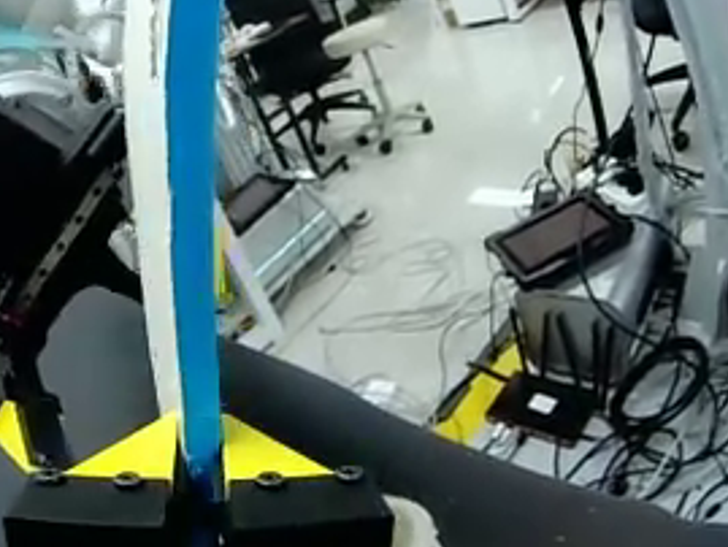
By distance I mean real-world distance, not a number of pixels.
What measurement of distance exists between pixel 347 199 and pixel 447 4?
8.855 ft

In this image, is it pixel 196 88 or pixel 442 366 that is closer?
pixel 196 88

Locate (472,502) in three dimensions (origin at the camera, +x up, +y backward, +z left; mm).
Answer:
(-112, -267, -59)

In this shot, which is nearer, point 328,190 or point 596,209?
point 596,209

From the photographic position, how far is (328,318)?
1756mm

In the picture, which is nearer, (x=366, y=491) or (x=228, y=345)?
(x=366, y=491)

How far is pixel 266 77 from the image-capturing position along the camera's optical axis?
7.820ft

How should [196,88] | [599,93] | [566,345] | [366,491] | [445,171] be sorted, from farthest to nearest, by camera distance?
1. [445,171]
2. [599,93]
3. [566,345]
4. [366,491]
5. [196,88]

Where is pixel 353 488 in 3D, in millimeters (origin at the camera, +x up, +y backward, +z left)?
(-37, -96, 0)

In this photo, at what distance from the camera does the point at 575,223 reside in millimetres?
1080

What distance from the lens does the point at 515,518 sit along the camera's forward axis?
0.823ft

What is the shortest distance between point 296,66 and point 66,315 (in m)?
2.111

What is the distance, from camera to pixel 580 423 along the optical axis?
1.014 m

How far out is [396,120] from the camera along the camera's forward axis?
281.6cm

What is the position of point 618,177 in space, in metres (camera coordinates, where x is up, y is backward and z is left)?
(0.180, -1.109, -0.544)

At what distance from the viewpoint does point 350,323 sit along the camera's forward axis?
5.607 feet

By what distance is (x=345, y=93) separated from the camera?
119.81 inches

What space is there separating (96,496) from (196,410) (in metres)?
0.024

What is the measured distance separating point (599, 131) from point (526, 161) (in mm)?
777

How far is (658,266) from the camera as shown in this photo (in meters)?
1.047

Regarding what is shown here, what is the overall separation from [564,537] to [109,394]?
1.218 feet

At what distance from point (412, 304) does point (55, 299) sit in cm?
148.9

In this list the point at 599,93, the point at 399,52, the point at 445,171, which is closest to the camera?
the point at 599,93
